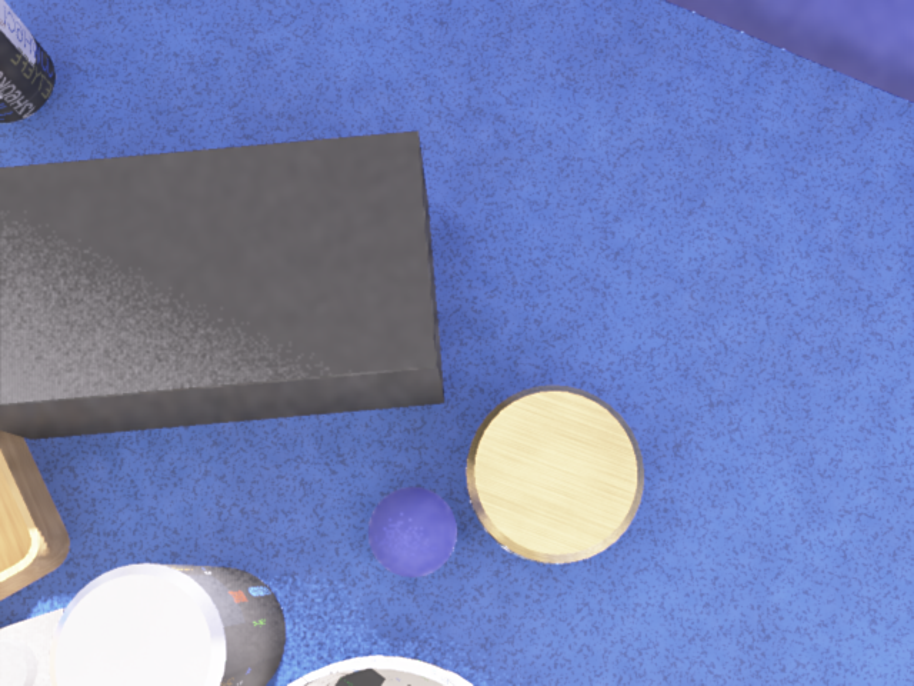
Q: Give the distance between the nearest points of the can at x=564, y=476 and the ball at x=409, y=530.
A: ~10 mm
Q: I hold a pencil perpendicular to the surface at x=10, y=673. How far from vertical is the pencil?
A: ~0°
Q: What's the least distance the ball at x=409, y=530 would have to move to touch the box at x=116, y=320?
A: ~44 mm
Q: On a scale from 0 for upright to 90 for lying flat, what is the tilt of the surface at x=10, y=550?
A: ~90°
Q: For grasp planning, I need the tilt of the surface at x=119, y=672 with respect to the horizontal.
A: ~0°
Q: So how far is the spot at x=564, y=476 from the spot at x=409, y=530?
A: ~78 mm
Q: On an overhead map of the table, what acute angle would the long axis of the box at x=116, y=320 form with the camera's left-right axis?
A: ~5°
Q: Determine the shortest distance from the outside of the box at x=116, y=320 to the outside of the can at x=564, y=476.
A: ~24 mm
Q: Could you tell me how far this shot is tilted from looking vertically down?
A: ~14°
